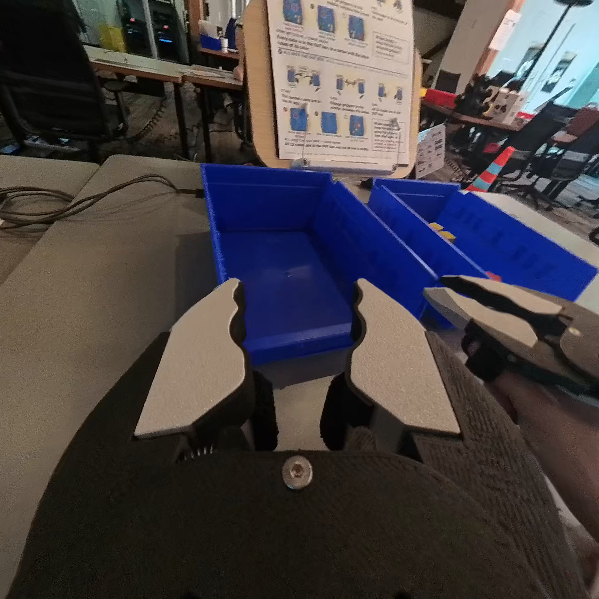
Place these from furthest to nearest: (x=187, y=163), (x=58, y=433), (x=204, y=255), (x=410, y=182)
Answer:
(x=187, y=163), (x=410, y=182), (x=204, y=255), (x=58, y=433)

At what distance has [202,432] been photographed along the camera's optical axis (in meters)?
0.063

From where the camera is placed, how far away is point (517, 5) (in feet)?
12.789

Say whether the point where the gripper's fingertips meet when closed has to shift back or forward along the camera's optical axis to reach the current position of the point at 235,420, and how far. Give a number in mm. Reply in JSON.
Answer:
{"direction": "back", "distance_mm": 71}

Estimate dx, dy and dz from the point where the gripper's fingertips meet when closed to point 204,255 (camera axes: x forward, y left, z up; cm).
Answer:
(23.4, 14.2, 5.6)

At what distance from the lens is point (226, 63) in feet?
9.978

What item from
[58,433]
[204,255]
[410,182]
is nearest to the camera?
[58,433]

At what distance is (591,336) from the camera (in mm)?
178

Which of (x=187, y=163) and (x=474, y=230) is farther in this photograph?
(x=187, y=163)

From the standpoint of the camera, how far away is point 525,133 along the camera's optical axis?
2235mm

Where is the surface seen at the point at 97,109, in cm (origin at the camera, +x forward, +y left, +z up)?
(147.9, 118.7, 111.9)

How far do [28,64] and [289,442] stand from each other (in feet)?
7.254

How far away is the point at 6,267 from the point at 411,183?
649mm

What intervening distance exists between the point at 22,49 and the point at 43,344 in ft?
6.524

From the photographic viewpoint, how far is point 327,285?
0.375 meters

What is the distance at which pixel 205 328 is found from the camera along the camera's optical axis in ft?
0.300

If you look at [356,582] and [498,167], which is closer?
[356,582]

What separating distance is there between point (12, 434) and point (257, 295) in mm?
243

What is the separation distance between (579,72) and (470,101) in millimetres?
5101

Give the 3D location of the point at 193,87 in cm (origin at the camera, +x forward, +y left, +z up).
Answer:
(411.1, 173.8, 346.2)

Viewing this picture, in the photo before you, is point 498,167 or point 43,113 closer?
point 43,113

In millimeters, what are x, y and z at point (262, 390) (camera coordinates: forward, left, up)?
(247, 37, -89)

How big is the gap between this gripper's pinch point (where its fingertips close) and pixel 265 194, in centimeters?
31.7

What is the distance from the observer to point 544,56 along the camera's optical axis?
4764 mm

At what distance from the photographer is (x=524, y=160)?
251.3 centimetres

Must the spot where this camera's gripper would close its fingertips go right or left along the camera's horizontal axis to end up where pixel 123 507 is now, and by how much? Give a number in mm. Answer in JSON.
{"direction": "left", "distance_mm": 31}

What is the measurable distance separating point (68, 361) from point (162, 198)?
344 millimetres
